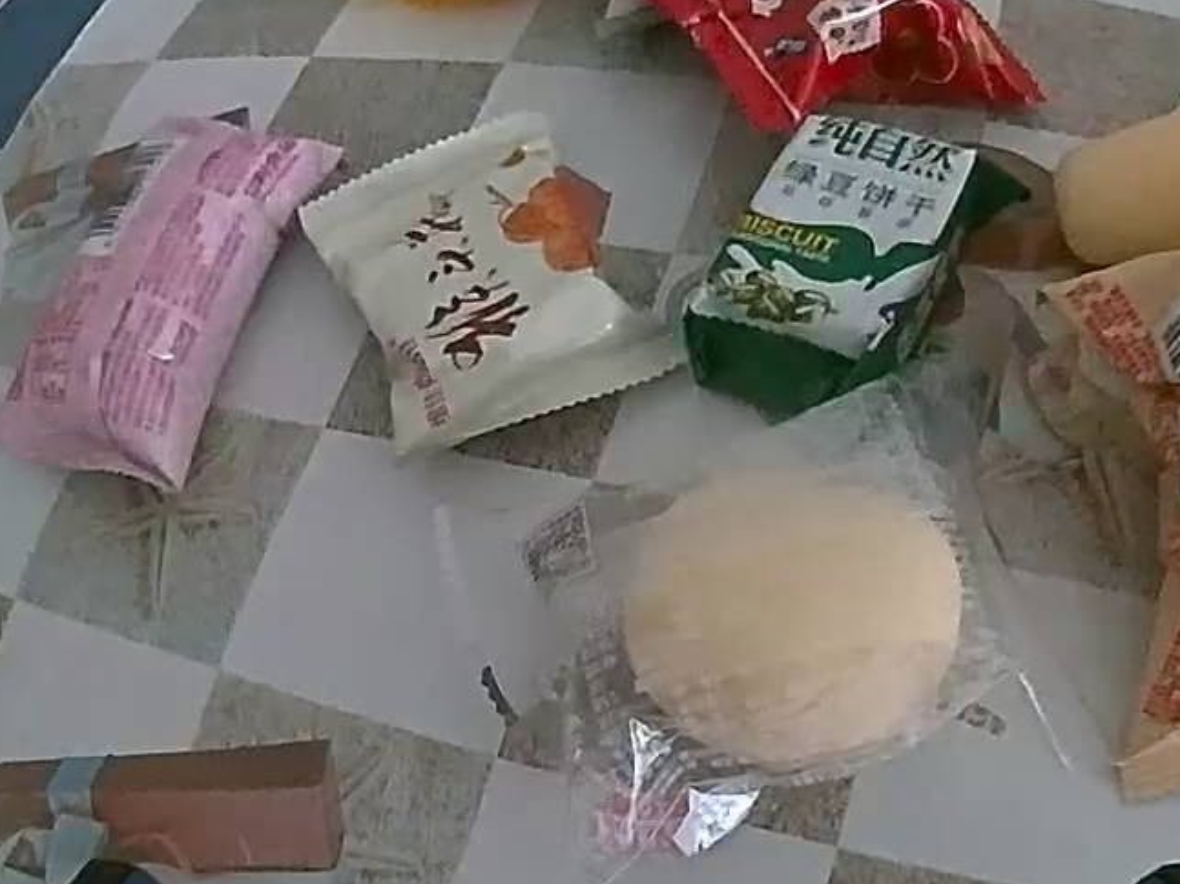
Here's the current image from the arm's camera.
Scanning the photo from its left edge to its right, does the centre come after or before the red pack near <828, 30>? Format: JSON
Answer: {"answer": "before"}
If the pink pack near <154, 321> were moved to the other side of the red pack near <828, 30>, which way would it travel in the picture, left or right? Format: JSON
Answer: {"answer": "right"}
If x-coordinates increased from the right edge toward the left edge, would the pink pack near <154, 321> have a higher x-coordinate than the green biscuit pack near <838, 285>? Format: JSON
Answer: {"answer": "yes"}
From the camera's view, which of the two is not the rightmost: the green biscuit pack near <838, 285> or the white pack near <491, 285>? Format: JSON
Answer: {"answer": "the white pack"}
